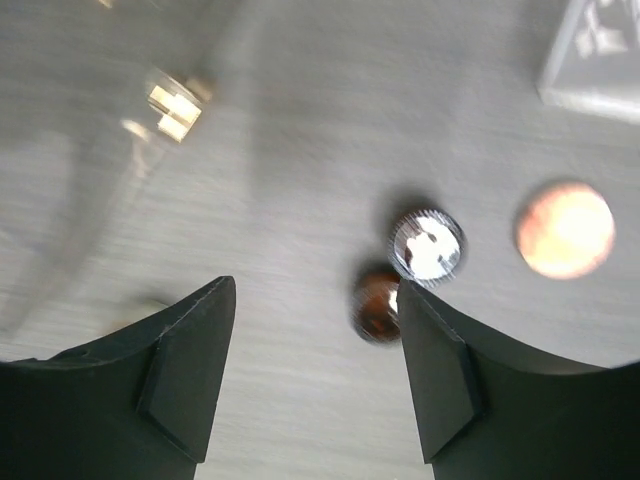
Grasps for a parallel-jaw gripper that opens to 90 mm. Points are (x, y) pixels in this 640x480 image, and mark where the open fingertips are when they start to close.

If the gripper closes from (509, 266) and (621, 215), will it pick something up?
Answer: Yes

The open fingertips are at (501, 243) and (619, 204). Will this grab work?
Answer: Yes

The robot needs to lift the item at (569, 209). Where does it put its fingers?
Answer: [[522, 279], [602, 175]]

